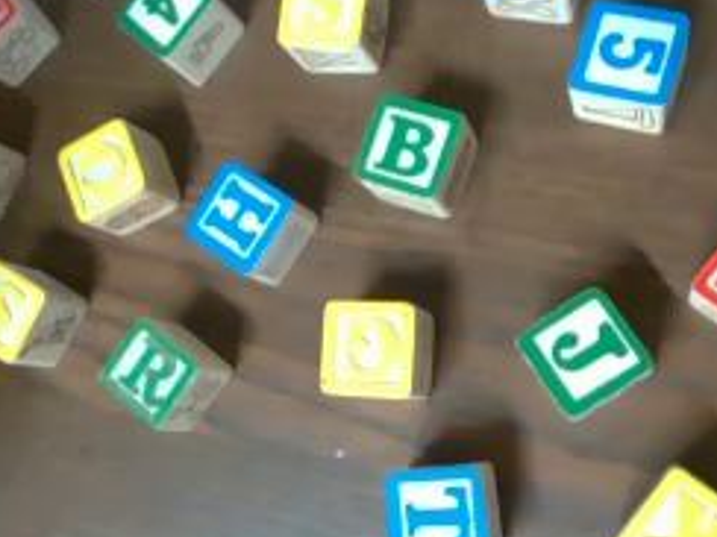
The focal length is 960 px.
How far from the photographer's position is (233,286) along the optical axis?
0.354m

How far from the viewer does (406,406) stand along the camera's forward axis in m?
0.329

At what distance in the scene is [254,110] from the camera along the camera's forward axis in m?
0.363

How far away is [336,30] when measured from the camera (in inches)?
12.84

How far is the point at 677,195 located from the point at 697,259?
0.87 inches

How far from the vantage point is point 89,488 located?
1.174 ft

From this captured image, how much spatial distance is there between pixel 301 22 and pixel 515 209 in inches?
3.85

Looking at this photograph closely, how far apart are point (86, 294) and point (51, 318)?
2.3cm

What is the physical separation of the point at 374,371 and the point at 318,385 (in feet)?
0.136

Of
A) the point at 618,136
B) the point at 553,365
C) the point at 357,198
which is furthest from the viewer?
the point at 357,198

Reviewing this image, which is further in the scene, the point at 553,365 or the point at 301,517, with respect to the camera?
the point at 301,517

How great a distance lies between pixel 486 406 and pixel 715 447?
0.236 ft

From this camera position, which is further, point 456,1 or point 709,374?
point 456,1

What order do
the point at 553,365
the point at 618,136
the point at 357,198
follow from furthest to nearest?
the point at 357,198
the point at 618,136
the point at 553,365

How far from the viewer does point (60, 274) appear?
0.376m

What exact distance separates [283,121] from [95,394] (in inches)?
5.02

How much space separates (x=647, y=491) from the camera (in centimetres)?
30.3

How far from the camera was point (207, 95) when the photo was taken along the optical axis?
0.370 meters

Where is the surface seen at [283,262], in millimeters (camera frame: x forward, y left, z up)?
(339, 27, 2)

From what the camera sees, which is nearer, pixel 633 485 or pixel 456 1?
pixel 633 485

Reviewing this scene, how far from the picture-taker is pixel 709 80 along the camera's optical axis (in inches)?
12.54

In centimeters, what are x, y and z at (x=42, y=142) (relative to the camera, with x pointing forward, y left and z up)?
(38.8, 13.0, 5.2)

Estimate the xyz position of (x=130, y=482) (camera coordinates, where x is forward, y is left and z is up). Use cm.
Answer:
(35.3, 8.6, -8.1)
